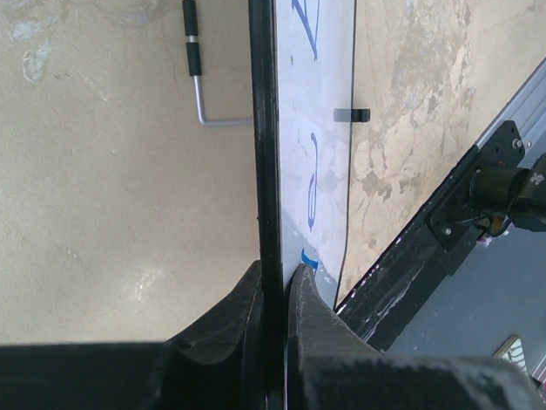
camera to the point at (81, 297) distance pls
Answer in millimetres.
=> 322
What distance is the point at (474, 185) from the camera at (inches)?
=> 18.9
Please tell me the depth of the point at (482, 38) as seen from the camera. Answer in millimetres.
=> 457
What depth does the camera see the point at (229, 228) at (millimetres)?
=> 364
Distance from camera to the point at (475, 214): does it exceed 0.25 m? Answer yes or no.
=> yes
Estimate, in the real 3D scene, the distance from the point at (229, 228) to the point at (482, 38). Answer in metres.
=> 0.399
